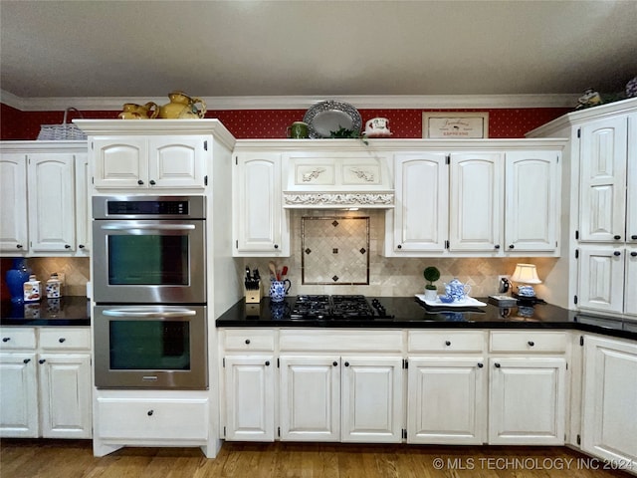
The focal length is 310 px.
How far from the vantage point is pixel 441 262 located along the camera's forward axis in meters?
2.76

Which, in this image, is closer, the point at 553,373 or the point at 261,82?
the point at 553,373

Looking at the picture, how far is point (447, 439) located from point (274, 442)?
3.97 ft

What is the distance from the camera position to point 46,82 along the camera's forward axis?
2484 mm

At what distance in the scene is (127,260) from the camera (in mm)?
2061

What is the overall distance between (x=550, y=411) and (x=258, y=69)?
10.2 ft

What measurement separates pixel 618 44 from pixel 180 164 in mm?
2932

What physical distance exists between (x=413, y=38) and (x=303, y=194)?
3.95ft

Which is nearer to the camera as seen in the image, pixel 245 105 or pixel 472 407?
pixel 472 407

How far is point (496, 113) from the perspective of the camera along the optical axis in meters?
2.75

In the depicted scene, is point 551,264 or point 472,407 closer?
point 472,407

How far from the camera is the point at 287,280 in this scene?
9.13ft

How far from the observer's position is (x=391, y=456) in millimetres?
2121

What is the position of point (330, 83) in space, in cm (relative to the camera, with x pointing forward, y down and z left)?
(247, -125, -10)

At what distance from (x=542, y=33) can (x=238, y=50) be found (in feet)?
6.18

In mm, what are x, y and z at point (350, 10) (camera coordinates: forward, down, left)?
(1674, -1240, -176)

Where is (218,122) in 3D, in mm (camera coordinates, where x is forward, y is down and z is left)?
(2035, -765, 660)

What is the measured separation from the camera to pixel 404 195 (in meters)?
2.46

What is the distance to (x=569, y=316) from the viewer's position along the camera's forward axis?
2.17 meters

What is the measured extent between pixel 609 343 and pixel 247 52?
297cm

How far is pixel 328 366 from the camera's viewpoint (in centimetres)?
210
